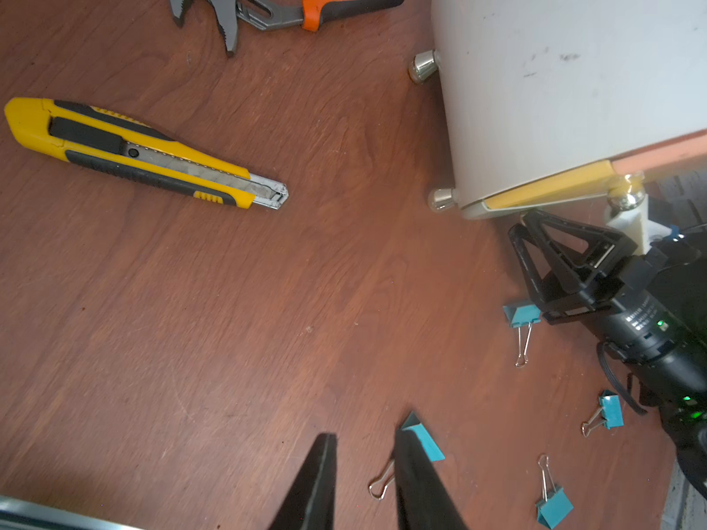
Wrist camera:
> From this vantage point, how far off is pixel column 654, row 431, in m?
0.513 metres.
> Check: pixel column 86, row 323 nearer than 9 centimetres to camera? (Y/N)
N.
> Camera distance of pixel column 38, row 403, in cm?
19.4 centimetres.
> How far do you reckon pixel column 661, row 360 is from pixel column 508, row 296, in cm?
14.6 centimetres.
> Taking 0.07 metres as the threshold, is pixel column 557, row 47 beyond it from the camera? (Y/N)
Y.
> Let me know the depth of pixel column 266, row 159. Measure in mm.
250 millimetres.
